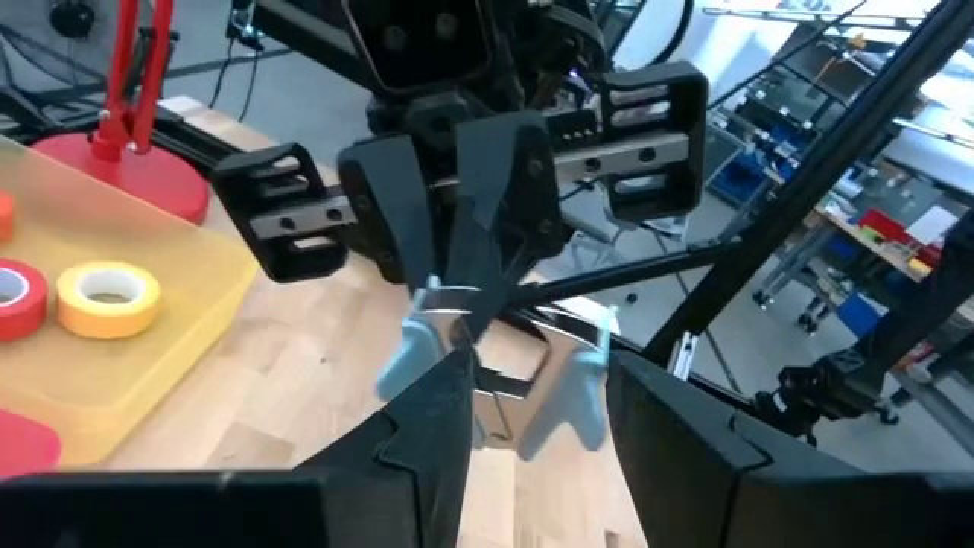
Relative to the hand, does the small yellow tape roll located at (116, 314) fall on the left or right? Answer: left
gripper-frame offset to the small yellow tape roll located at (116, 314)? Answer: left 28.1 cm, down 8.8 cm, forward 22.5 cm
